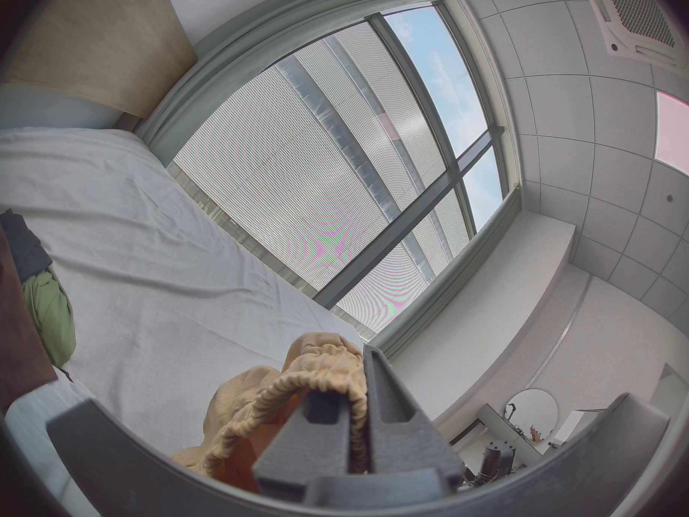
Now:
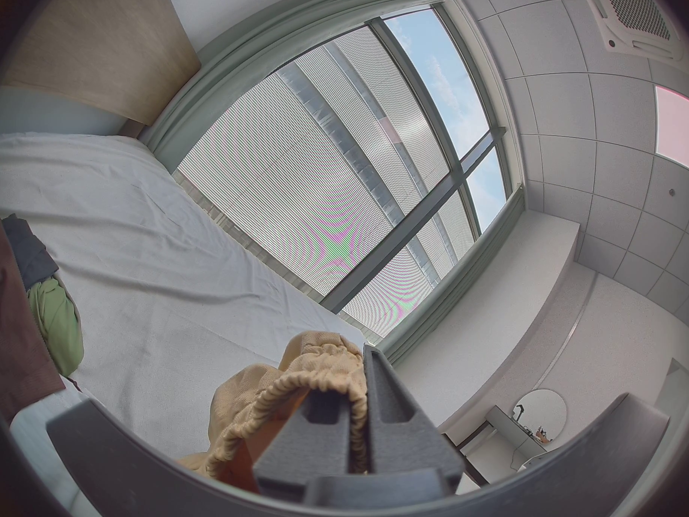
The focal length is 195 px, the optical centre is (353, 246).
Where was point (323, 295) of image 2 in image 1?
[317, 290]
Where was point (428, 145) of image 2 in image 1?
[426, 143]
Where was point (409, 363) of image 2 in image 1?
[402, 360]
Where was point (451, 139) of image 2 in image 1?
[449, 137]
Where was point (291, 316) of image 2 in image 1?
[283, 310]
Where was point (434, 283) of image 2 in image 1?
[429, 280]
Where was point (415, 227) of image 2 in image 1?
[411, 223]
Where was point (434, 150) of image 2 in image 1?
[431, 148]
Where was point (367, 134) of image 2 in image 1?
[366, 130]
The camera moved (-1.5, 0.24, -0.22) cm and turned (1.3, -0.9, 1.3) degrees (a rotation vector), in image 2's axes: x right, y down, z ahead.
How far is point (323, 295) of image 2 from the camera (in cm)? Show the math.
In image 1: (317, 290)
Lens distortion: small
Without the rotation = (317, 290) rotated by (-1.3, 0.9, -1.3) degrees = (321, 295)
Disparity in x = 321 - 323 = -2 px, too small to triangulate
Depth ≈ 149.7 cm
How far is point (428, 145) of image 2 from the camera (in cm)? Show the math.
In image 1: (426, 143)
Lens distortion: too large to triangulate
Depth ≈ 146.8 cm
